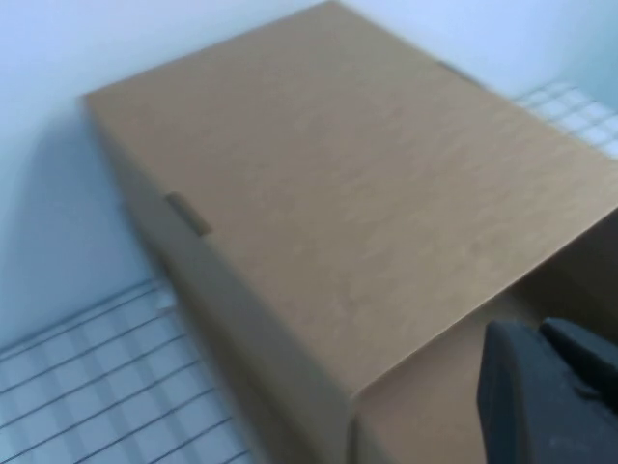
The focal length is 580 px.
Prompt: closer one? the surface at (245,335) / the surface at (520,66)
Response: the surface at (245,335)

Prompt: what is distance of the surface at (192,237) to the camera
Response: approx. 396 millimetres

Prompt: In three-dimensional space, how far apart are the surface at (520,66) and the surface at (145,48)?
Response: approx. 519 millimetres

Prompt: Which one is deeper in the image, the surface at (145,48) or the surface at (469,49)?
Response: the surface at (469,49)

Prompt: Estimate the camera's range to the surface at (435,134).
Response: approx. 447 millimetres

Prompt: Tell me the distance from the viewpoint to the surface at (160,147).
Response: approx. 438 millimetres

